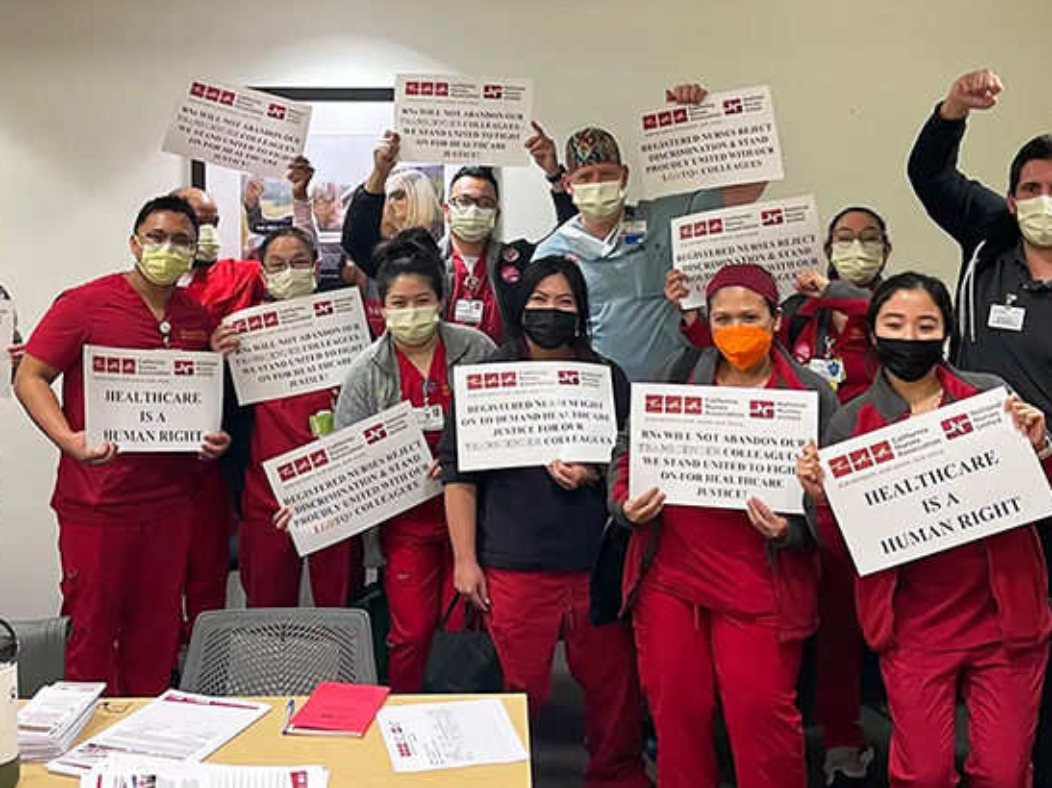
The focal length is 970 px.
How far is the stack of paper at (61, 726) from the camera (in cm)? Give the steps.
Opposite edges: (78, 682), (27, 761)
True span: about 18.0 cm
Apparent span = sqrt((78 - 27)^2 + (761 - 682)^2) = 94 px
Depth = focal length * true span / apparent span = 970 * 18.0 / 94 = 185.7 cm
